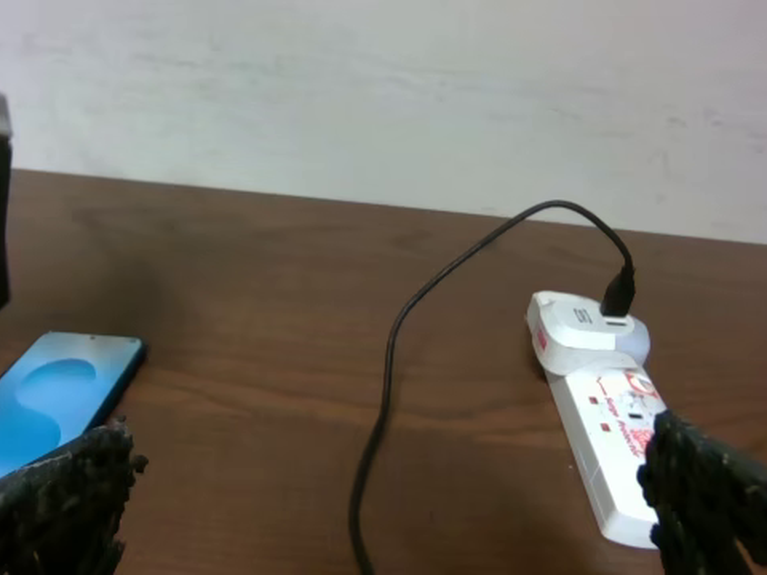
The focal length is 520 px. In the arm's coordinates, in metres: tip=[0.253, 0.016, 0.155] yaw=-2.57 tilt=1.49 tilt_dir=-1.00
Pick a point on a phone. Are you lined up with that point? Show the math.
Phone: pixel (53, 396)
Where the gripper would land if lowered vertically: below the picture
Offset right in the picture ≈ -0.183 m
Offset up in the picture ≈ 0.168 m
Picture right, in the arm's axes = (cos(yaw), sin(yaw)) = (cos(-2.57), sin(-2.57)) = (-0.841, -0.541)
Picture up, in the arm's axes = (-sin(yaw), cos(yaw)) = (0.541, -0.841)
Move = offset right · picture right + offset up · picture up = -0.183 · (-0.841, -0.541) + 0.168 · (0.541, -0.841) = (0.245, -0.042) m
New position = tip + move = (0.253, 0.016) + (0.245, -0.042) = (0.498, -0.026) m
Length of the move = √(0.245² + (-0.042)²) = 0.249 m
Lined up (within 0.02 m)? 0.249 ≥ 0.02, so no
